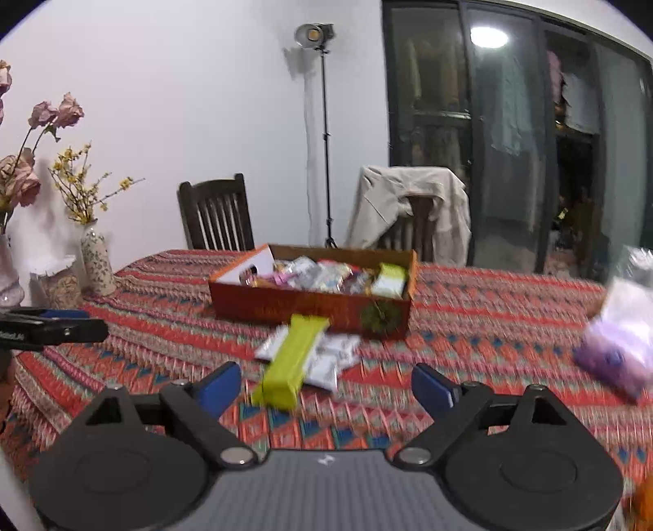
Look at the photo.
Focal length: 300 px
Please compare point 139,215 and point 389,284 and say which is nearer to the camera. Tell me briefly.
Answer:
The nearer one is point 389,284.
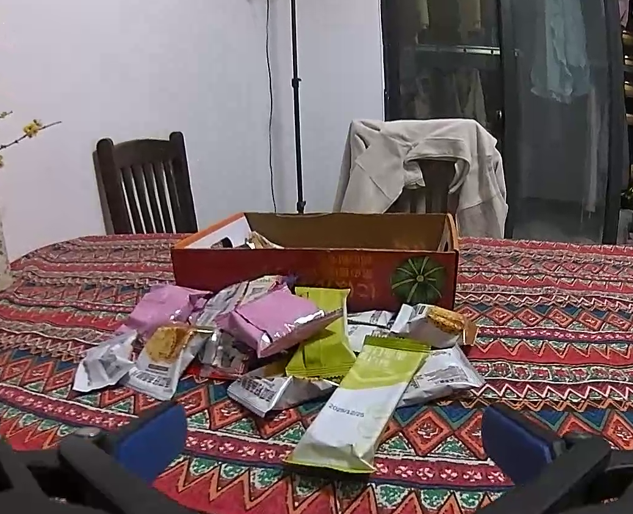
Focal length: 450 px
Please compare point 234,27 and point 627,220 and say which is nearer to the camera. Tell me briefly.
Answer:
The nearer one is point 234,27.
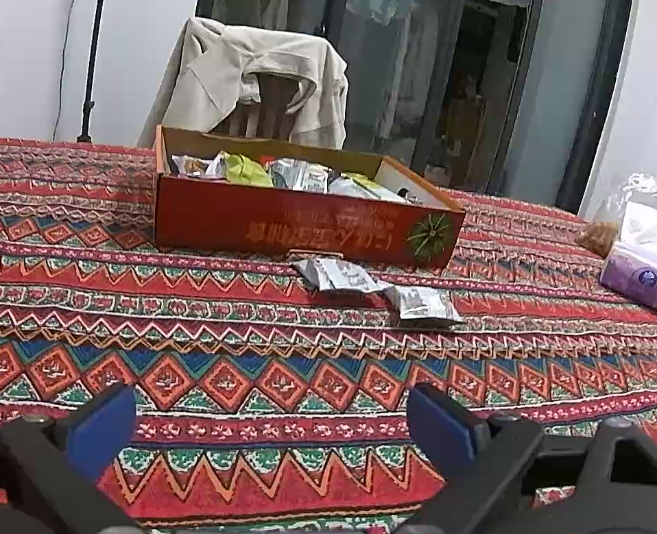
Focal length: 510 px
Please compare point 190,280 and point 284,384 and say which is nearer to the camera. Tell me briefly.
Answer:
The nearer one is point 284,384.
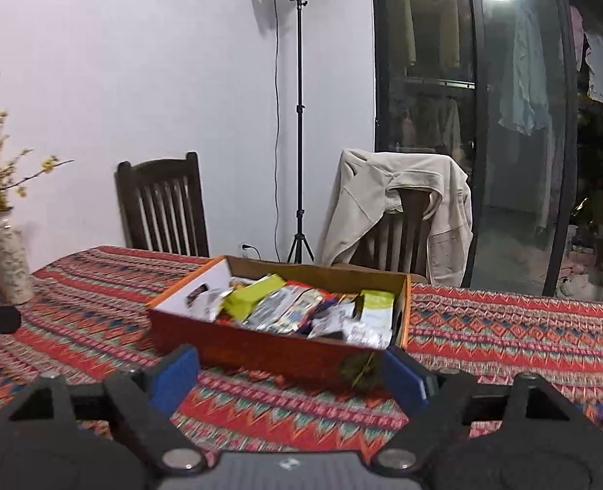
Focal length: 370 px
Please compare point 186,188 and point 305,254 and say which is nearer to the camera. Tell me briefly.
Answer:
The nearer one is point 186,188.
